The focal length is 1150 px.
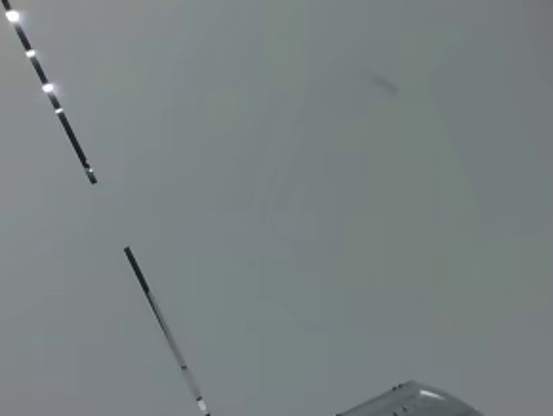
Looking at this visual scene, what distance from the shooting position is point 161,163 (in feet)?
2.87

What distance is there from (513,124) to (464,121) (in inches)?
1.57

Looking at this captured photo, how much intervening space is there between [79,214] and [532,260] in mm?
353

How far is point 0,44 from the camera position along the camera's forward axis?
33.88 inches

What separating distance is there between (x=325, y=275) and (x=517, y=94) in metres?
0.21

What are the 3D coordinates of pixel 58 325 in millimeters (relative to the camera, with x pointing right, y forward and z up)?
(-161, 864, -87)

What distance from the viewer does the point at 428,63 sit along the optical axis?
2.939 ft

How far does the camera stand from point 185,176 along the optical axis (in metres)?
0.88

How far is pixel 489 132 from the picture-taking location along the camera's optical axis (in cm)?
90.0

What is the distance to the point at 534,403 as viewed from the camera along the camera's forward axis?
2.976ft

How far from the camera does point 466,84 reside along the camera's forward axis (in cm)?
89.8

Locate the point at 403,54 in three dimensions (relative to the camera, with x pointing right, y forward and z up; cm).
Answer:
(9.9, 89.4, 12.0)

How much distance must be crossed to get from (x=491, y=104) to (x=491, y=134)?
0.02 metres

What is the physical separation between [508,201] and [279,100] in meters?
0.20

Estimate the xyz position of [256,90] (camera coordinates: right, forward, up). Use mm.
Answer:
(-15, 884, 90)

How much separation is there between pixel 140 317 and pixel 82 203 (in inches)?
3.77

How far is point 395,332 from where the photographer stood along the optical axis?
0.90m

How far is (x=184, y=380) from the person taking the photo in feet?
2.87
